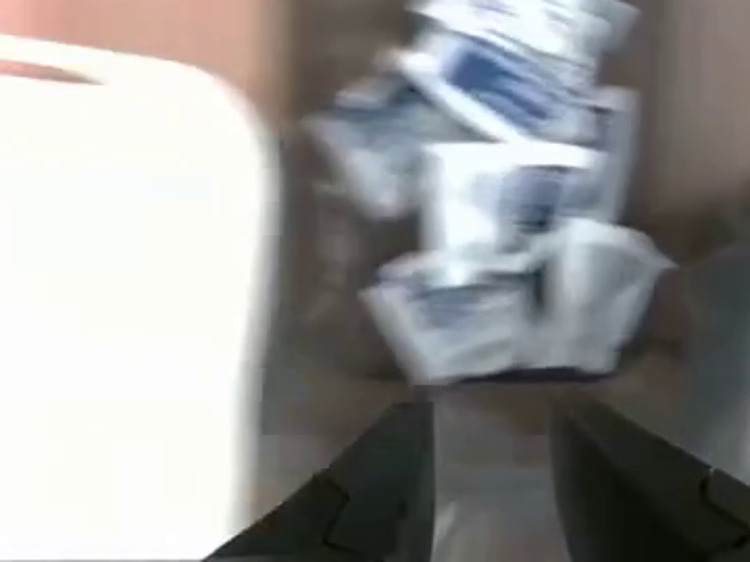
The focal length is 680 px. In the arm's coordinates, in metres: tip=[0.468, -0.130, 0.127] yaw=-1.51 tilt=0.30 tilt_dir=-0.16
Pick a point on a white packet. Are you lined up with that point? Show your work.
White packet: at (453, 327)
Spot straight below the gripper: (451, 341)
Offset right in the image: about 0.000 m
Offset up in the image: about 0.005 m
Image right, in the arm's axes = (cos(yaw), sin(yaw)) = (cos(-1.51), sin(-1.51)) = (0.061, -0.998)
Image up, in the arm's axes = (-sin(yaw), cos(yaw)) = (0.998, 0.061)
Move = offset right * image right + offset up * image up = 0.000 * (0.061, -0.998) + 0.005 * (0.998, 0.061) = (0.005, 0.000) m
Target = tip + move = (0.468, -0.130) + (0.005, 0.000) = (0.473, -0.130) m
Length of the move = sqrt(0.005^2 + 0.000^2) = 0.005 m
Lined up (within 0.02 m)? 0.005 < 0.02, so yes
